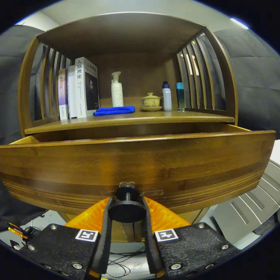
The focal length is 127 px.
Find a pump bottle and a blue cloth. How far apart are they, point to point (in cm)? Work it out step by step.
Pump bottle: pixel (117, 90), depth ~ 43.1 cm
Blue cloth: pixel (115, 111), depth ~ 40.5 cm
Offset in the image plane ~ 10.5 cm
Depth offset = 43.1 - 40.5 = 2.6 cm
Distance = sqrt(offset in the image plane**2 + depth offset**2) = sqrt(10.5**2 + 2.6**2) = 10.8 cm
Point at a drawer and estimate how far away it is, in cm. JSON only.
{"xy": [131, 165], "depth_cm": 12.4}
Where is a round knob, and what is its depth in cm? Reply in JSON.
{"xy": [126, 209], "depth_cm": 9.9}
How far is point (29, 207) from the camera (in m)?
0.72
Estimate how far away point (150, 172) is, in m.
0.13
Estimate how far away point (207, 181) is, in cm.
13.0
